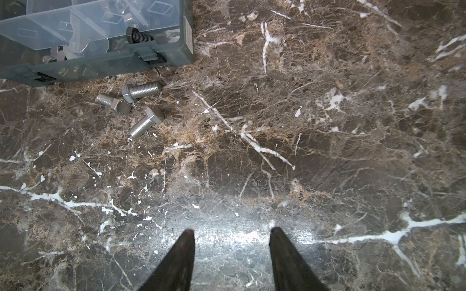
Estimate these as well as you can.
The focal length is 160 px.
**Question:** If the end effector should aim straight at the black screw located at (139, 36), what in-plane move is needed? Reply in plain English.
**Answer:** 13.9 cm to the left and 11.3 cm up, then it's aligned.

**Question:** Moving forward 10 cm along where it's aimed, does the hand stay short of the black screw located at (139, 36)? True or false?
**Answer:** True

